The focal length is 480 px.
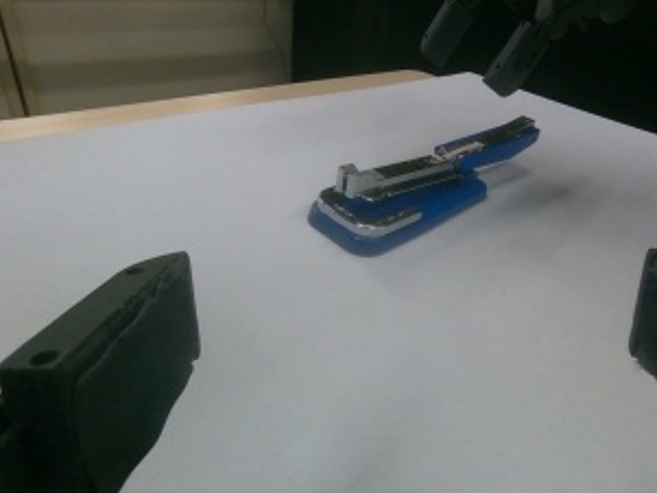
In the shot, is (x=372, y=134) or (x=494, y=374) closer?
(x=494, y=374)

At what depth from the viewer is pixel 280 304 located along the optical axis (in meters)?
0.23

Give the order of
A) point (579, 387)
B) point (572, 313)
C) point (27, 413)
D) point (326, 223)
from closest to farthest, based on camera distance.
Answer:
point (27, 413), point (579, 387), point (572, 313), point (326, 223)

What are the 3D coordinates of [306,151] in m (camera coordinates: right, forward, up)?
(-0.017, 0.378, 0.075)

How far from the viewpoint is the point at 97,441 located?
0.213 feet

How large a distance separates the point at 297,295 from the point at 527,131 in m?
0.25

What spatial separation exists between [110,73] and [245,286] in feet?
3.45

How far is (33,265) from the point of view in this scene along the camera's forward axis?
240 millimetres

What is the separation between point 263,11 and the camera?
1.25m

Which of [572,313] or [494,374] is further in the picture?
[572,313]

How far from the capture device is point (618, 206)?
1.164 feet

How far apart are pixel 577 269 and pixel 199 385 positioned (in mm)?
223

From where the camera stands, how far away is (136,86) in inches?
45.09

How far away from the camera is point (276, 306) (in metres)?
0.23

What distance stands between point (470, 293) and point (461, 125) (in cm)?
27.0

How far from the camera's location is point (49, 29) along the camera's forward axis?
0.99 metres

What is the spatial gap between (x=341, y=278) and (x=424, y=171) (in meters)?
0.10

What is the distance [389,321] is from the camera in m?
0.23

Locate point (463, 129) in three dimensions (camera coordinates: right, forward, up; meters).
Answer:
(0.134, 0.458, 0.115)

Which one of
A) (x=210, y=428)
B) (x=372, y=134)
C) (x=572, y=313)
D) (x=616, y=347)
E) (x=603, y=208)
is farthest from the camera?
(x=372, y=134)

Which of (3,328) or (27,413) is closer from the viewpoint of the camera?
(27,413)

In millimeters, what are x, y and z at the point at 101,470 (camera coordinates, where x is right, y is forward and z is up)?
(-30, 66, -30)

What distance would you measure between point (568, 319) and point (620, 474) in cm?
8.6
